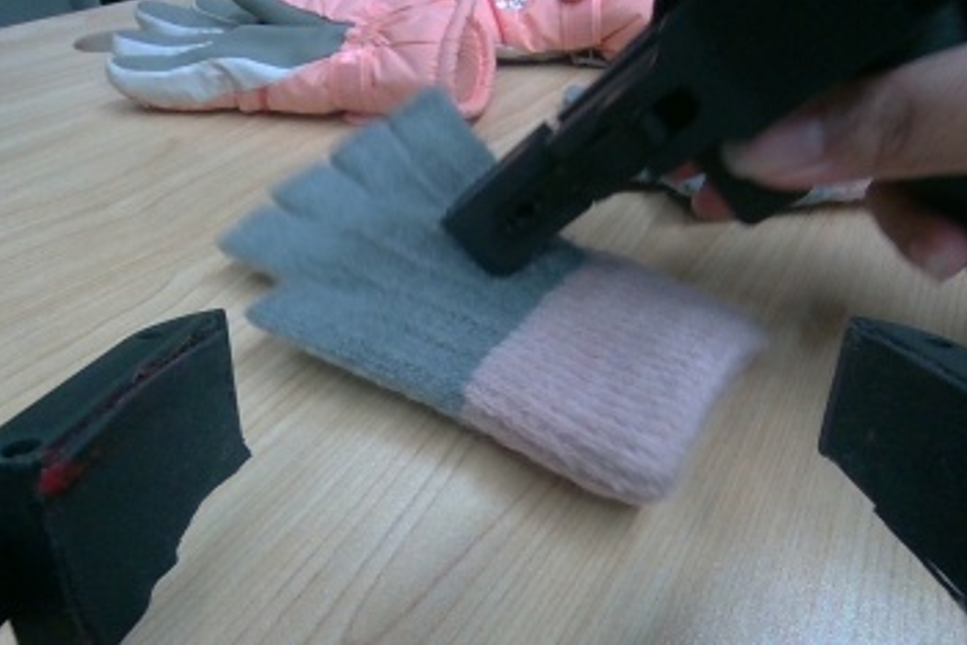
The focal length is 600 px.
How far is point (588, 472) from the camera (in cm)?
13.5
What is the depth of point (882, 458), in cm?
7.9
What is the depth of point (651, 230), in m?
0.23
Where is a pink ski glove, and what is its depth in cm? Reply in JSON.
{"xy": [359, 45], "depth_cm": 27.8}
